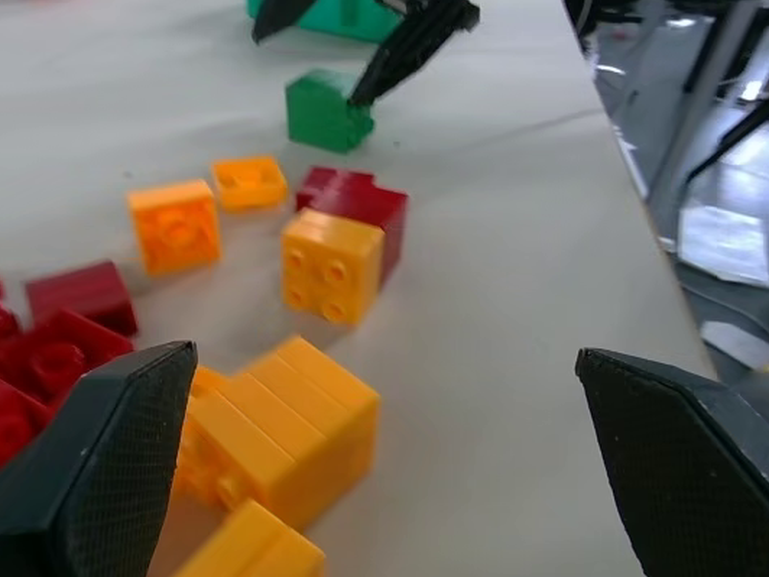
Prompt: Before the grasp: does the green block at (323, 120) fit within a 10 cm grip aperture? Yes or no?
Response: Yes.

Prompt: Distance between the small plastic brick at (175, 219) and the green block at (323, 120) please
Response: The 3D distance between the small plastic brick at (175, 219) and the green block at (323, 120) comes to 12.8 cm.

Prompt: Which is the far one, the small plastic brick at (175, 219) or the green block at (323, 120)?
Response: Between the small plastic brick at (175, 219) and the green block at (323, 120), the object deeper in the scene is the green block.

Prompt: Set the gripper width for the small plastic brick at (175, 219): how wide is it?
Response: A gripper closing on the small plastic brick at (175, 219) needs an opening of about 3.1 cm.

